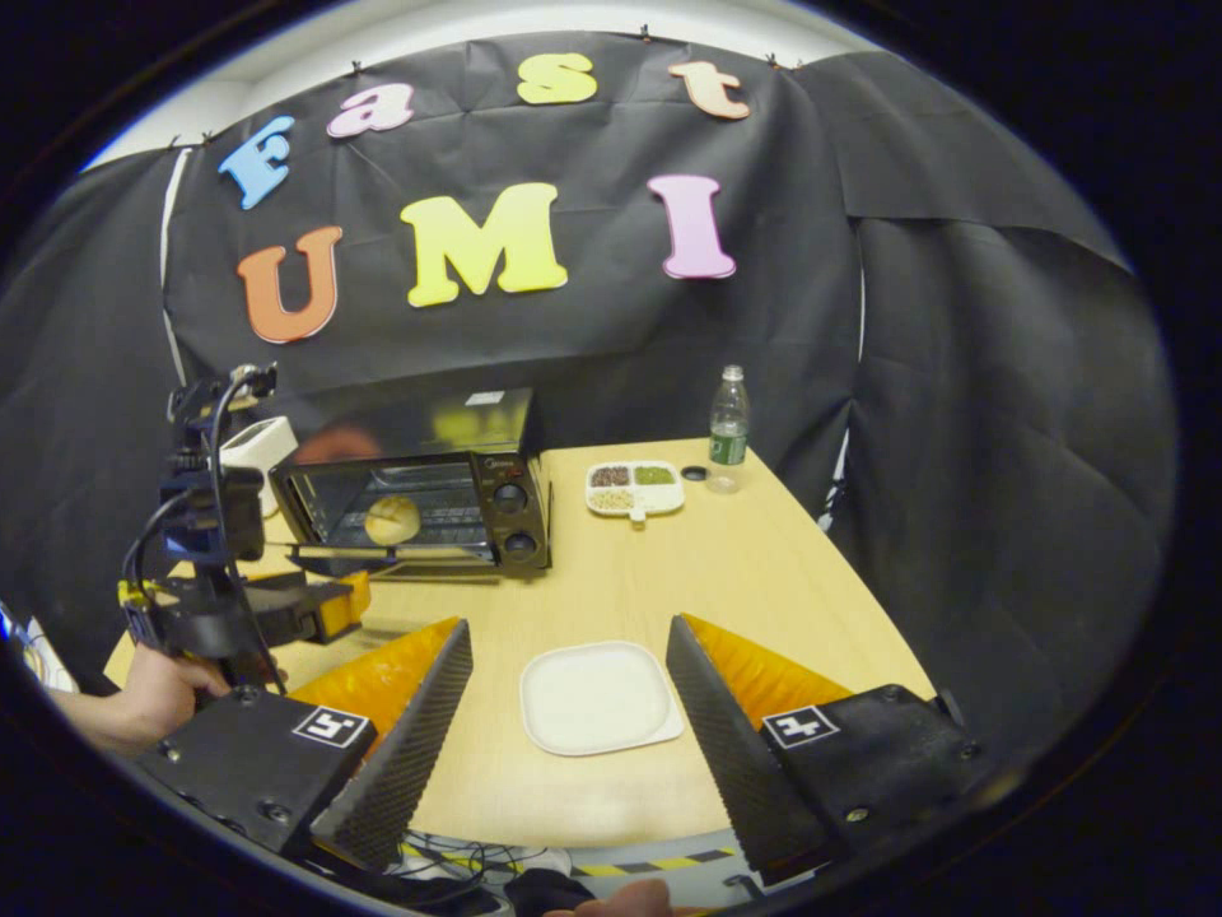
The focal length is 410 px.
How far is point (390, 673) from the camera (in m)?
0.100
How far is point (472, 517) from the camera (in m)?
0.561
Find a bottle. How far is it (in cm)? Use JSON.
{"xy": [731, 405], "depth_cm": 56.7}
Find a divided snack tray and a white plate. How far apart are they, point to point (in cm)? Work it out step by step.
Divided snack tray: at (618, 498), depth ~ 60.5 cm
White plate: at (595, 692), depth ~ 33.3 cm
Offset in the image plane ~ 19.6 cm
Depth offset = 60.5 - 33.3 = 27.2 cm
Distance = sqrt(offset in the image plane**2 + depth offset**2) = sqrt(19.6**2 + 27.2**2) = 33.5 cm
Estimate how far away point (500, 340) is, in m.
0.851
